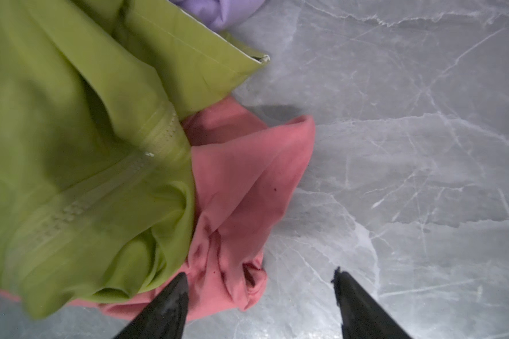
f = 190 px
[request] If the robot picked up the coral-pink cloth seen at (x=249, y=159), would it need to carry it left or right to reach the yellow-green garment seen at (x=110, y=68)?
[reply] left
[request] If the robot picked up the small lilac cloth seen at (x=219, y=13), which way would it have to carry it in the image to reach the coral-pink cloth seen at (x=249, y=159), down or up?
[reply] down
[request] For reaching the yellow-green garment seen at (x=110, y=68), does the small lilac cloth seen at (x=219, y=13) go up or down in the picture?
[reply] down
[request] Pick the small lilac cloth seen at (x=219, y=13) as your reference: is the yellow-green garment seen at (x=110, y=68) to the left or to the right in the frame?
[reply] left
